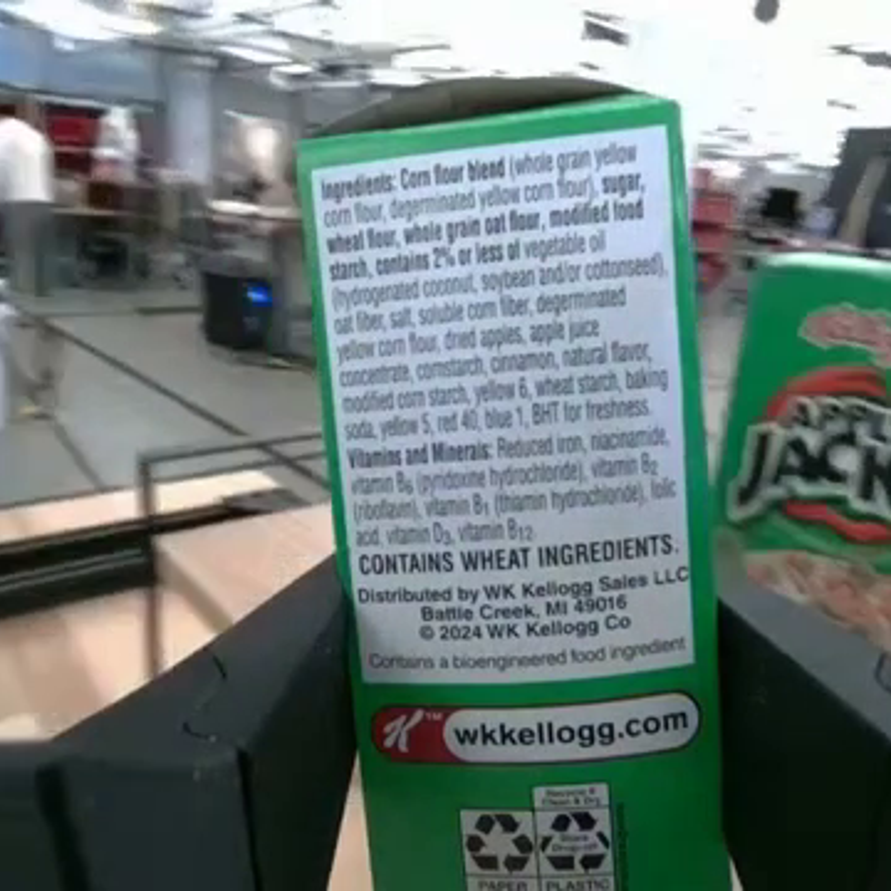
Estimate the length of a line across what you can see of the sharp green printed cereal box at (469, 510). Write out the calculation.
Actual size ≈ 3.9 cm
Edges: (337, 522), (704, 489)
Size in pixels = √((704 - 337)² + (522 - 489)²) = 368 px
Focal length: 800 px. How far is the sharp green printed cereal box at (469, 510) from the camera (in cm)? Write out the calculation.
Depth = focal length × actual size / size in pixels = 800 × 3.9 / 368 = 8.5 cm
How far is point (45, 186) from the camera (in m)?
4.66
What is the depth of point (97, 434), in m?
3.44
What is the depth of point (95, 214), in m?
4.89
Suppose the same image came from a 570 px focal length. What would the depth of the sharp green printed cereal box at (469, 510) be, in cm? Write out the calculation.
Depth = focal length × actual size / size in pixels = 570 × 3.9 / 368 = 6.0 cm
